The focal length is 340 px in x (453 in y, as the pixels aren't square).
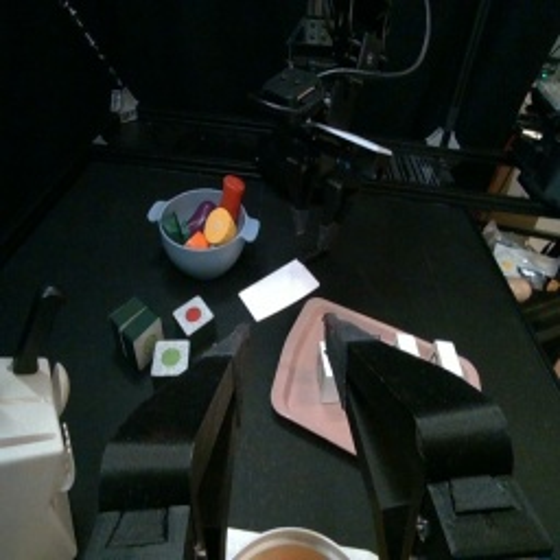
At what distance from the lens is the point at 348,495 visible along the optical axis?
0.34 m

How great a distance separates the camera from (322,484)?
1.140 ft

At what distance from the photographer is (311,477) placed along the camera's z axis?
35.1cm

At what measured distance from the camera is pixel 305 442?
0.37 m

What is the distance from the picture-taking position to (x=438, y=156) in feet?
2.76
